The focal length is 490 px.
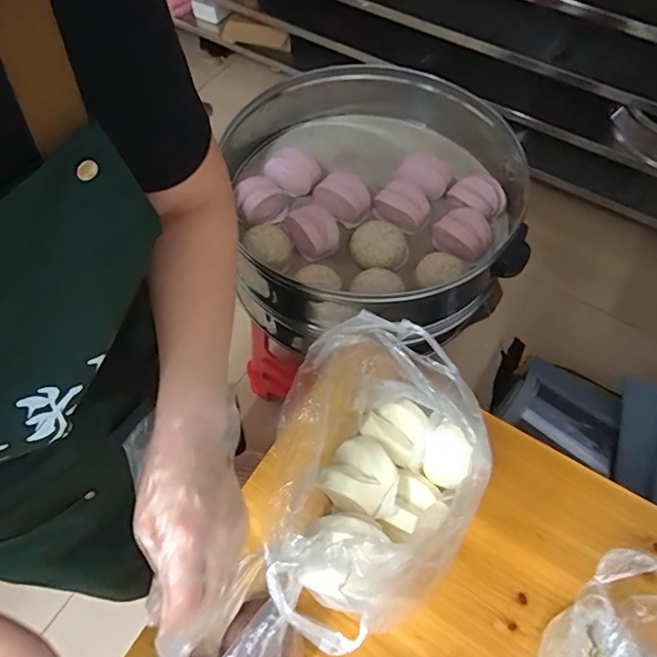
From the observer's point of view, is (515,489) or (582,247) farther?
(582,247)

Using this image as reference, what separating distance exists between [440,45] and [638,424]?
1.387m

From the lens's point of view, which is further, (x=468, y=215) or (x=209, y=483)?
(x=468, y=215)

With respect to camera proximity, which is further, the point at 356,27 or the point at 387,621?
the point at 356,27

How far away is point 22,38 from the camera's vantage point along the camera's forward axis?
217mm

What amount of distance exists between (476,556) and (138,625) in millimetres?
515

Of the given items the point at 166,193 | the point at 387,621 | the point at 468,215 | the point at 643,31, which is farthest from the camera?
the point at 643,31

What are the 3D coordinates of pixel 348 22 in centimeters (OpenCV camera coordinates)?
(7.3, -113.8, 180.2)

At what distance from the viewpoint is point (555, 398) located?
41.57 inches

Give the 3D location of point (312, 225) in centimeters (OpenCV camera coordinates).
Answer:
(-2.6, -16.9, 79.3)

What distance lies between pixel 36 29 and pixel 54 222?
91mm

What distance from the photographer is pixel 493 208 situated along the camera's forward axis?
0.837m

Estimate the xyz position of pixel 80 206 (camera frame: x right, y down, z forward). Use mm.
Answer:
(-136, -67, 266)

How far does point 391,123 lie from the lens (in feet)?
3.295

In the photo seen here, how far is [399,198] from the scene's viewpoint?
84.0 centimetres

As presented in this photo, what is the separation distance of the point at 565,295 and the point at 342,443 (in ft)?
4.188

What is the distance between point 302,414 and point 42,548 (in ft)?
1.025

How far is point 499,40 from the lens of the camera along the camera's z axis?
1.547 meters

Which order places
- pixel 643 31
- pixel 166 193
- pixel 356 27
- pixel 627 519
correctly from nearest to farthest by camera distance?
pixel 166 193, pixel 627 519, pixel 643 31, pixel 356 27

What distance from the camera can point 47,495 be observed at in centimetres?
43.2

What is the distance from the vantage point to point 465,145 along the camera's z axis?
0.947m

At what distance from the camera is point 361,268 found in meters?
0.813

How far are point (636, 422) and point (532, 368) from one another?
0.234 m
